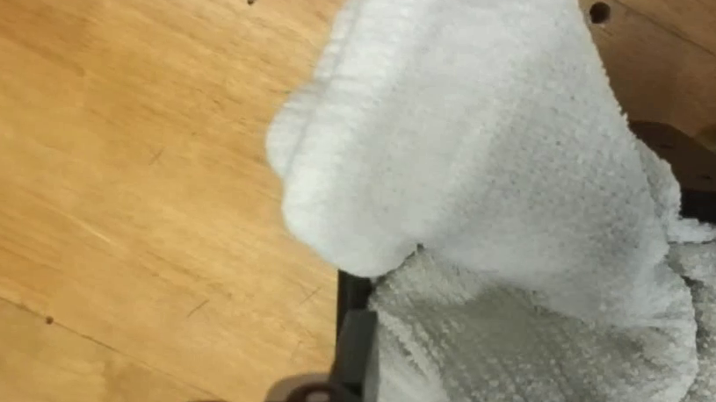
(1) Measure point (440, 179) to point (170, 171), straight line. (in millimetres)
Solution: Best guess: 225 mm.
(2) Please tell me the depth of point (26, 20) as seen from the camera. (in millimetres)
Solution: About 358 mm.
(3) Point (26, 20) and point (403, 311): distance (millimetres)?
Solution: Approximately 273 mm.
